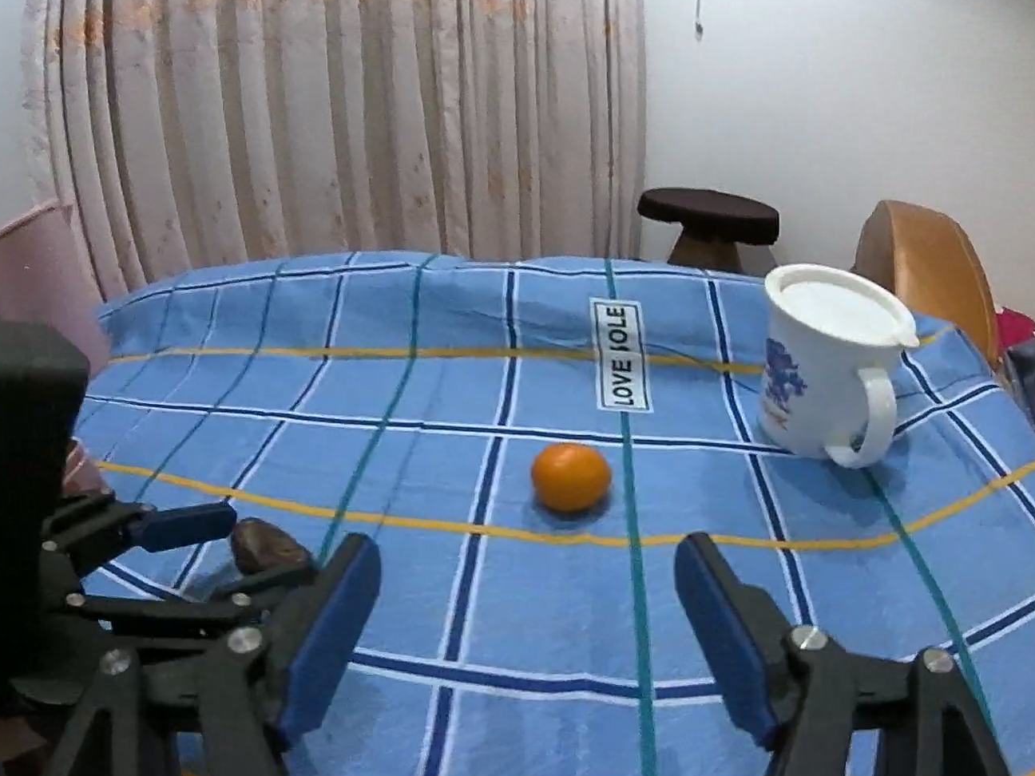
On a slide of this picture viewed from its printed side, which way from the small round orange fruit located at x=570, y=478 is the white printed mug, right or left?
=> right
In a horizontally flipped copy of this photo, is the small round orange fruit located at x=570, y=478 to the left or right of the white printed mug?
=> right
